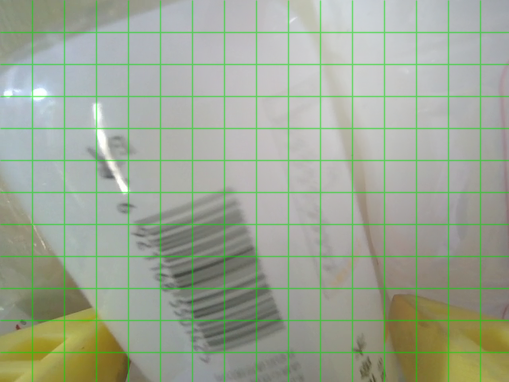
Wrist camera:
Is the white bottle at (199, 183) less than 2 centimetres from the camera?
No.
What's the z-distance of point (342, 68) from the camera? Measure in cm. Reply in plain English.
Its depth is about 10.6 centimetres.
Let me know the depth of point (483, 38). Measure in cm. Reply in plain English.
Point (483, 38) sits about 10.9 centimetres away.
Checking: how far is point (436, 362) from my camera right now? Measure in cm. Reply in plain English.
The camera is 7.0 centimetres from point (436, 362).
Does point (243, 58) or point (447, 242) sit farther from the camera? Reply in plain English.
That would be point (447, 242).
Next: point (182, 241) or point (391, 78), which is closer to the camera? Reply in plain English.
Point (182, 241) is nearer the lens.
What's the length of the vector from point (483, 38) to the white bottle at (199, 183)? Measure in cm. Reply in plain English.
roughly 12.3 centimetres
